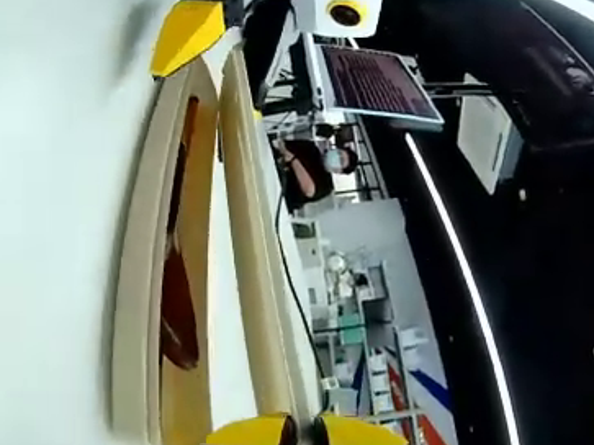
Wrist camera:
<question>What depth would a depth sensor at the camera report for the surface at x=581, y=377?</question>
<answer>1.84 m</answer>
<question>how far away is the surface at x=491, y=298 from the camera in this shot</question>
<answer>3.38 m</answer>
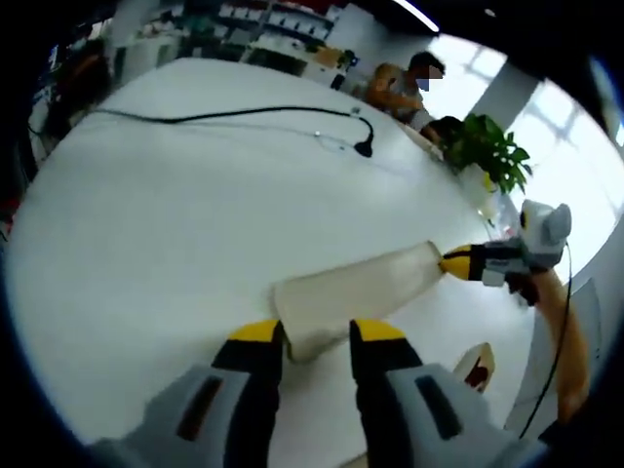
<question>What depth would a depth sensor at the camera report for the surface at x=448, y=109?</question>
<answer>2.11 m</answer>
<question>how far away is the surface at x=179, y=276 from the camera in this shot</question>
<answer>0.11 m</answer>
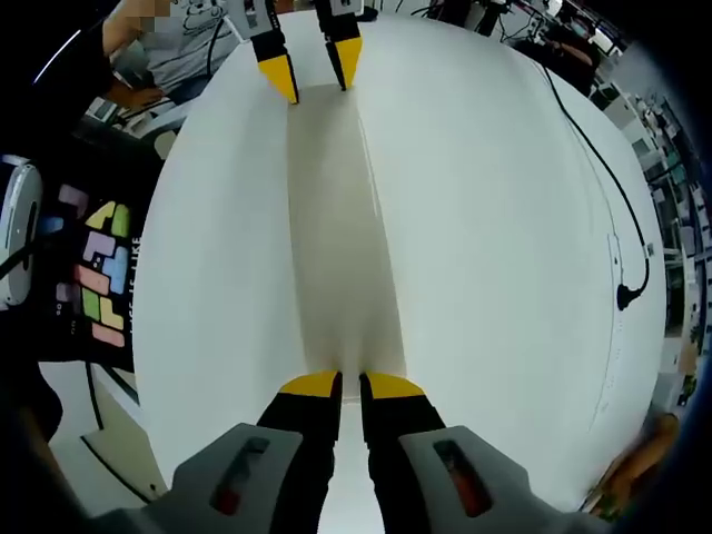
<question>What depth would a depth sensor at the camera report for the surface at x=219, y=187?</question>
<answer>0.17 m</answer>
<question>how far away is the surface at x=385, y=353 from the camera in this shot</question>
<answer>0.12 m</answer>
